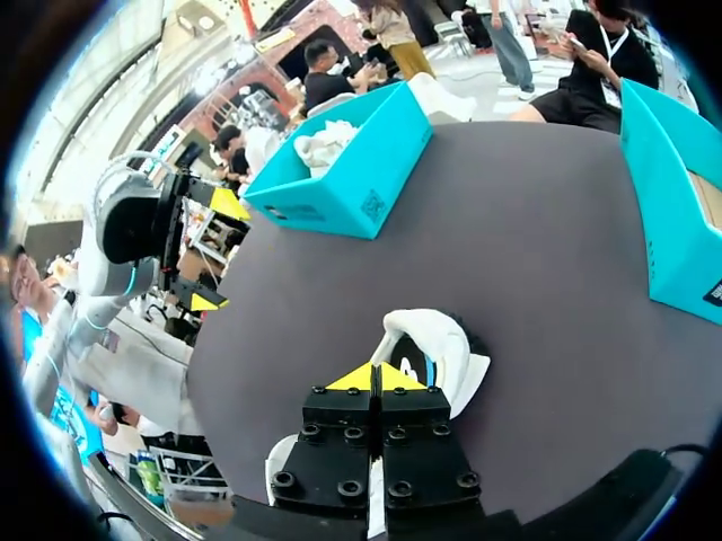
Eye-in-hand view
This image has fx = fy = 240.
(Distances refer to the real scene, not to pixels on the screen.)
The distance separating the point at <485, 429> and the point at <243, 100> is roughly 5093 mm.
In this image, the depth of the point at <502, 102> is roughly 1556 mm.
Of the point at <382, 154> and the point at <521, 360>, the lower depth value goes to the point at <521, 360>.
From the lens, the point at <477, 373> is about 198 mm away.
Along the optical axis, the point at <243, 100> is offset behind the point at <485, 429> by 2753 mm.
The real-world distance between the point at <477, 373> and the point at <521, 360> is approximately 53 mm.
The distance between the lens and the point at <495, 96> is 1643 mm.
